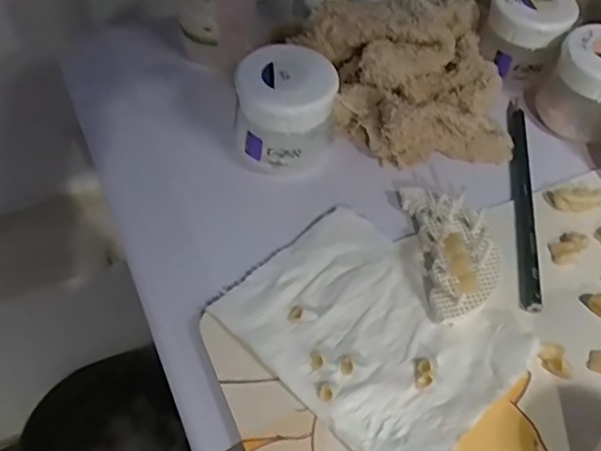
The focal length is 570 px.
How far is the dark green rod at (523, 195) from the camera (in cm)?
31.2
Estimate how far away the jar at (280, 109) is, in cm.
30.7
